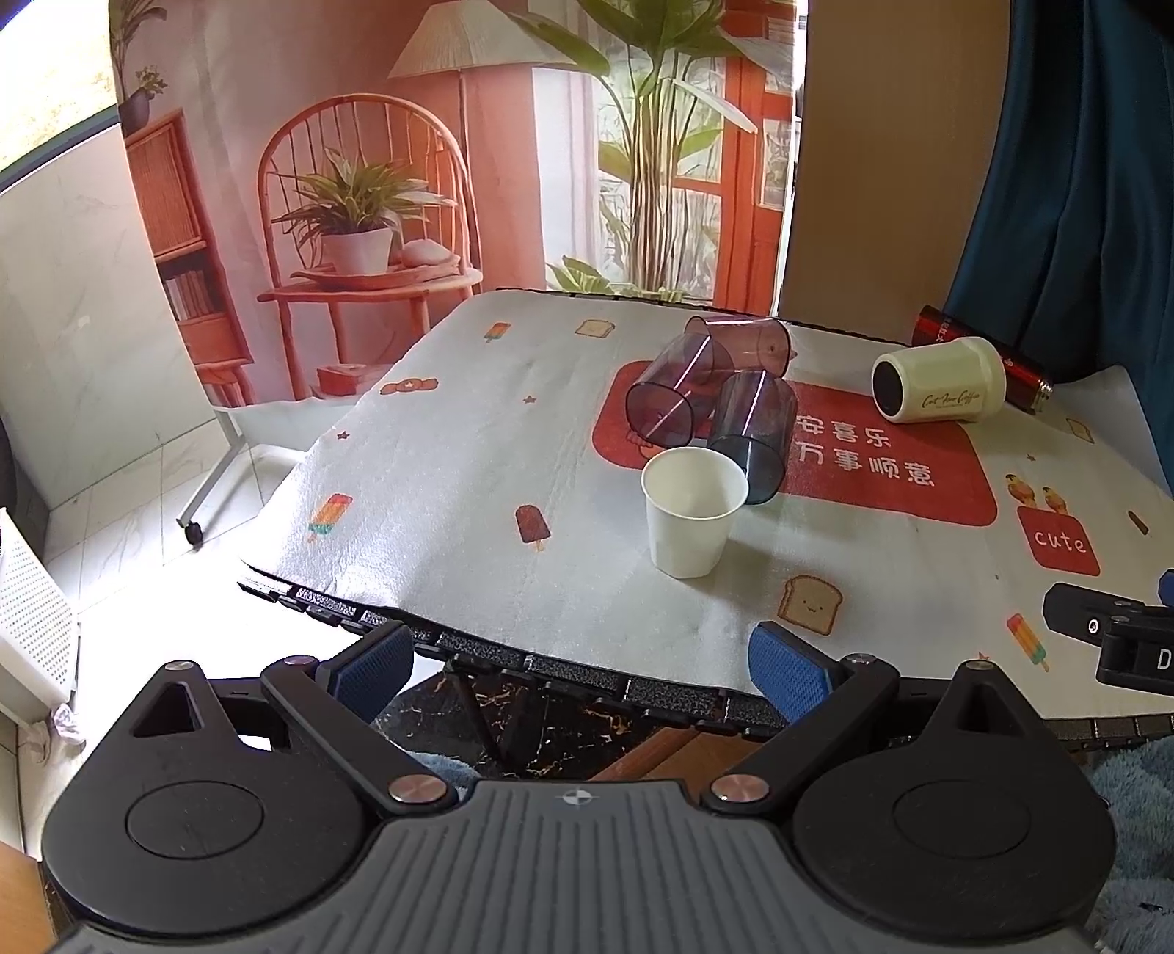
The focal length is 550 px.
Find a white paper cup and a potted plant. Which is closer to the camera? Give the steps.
White paper cup: pixel (695, 488), depth ≈ 35.1 cm
Potted plant: pixel (356, 207), depth ≈ 75.7 cm
Comparison: 35.1 < 75.7
Closer to the camera: white paper cup
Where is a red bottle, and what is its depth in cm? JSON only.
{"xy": [1029, 385], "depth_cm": 46.5}
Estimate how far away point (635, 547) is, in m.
0.370
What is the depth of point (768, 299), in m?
0.821
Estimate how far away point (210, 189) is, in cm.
70.6
